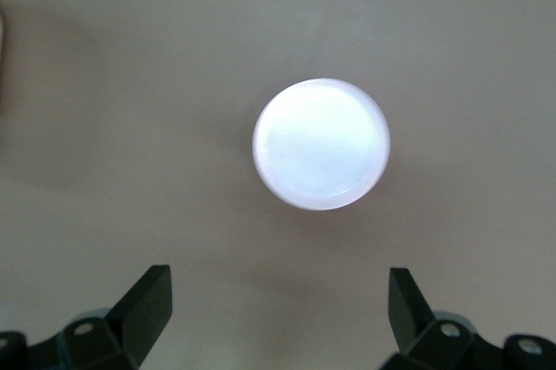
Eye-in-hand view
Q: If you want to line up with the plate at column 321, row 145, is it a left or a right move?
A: Right.
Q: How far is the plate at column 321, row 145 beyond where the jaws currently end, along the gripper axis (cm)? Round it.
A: About 37 cm.
